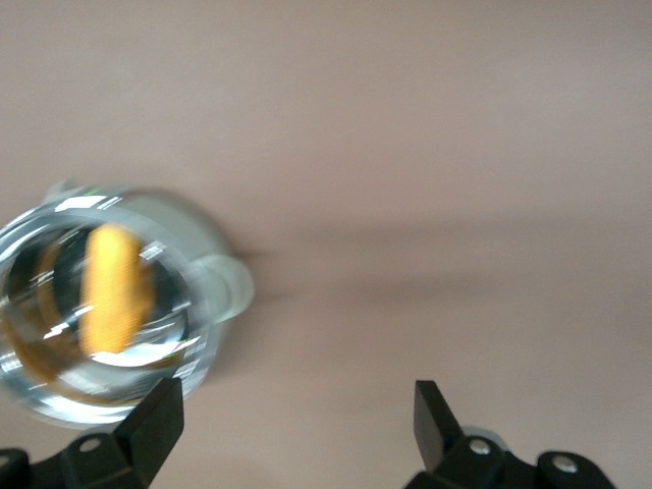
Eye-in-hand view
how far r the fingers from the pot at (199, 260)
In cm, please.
Roughly 29.8 centimetres
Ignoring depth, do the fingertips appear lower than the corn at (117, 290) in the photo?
Yes
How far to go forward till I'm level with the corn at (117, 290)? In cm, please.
Roughly 28.1 centimetres
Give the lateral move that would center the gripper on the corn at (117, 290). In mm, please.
Left 225 millimetres
